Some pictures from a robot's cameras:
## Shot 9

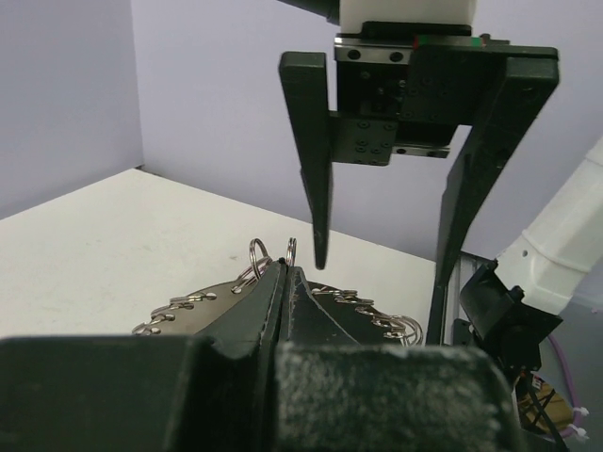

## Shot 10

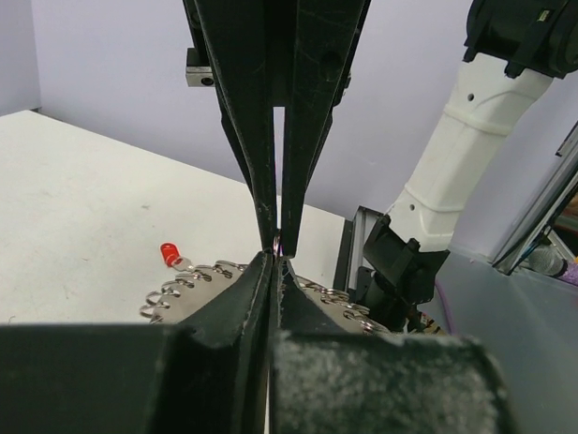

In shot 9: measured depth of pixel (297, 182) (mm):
770
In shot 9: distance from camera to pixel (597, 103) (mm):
527
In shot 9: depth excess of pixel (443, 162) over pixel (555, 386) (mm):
176
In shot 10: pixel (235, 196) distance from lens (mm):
686
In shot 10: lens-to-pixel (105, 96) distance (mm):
769
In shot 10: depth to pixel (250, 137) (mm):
136
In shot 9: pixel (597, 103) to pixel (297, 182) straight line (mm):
504
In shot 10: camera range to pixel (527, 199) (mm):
669
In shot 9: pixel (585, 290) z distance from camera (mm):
628
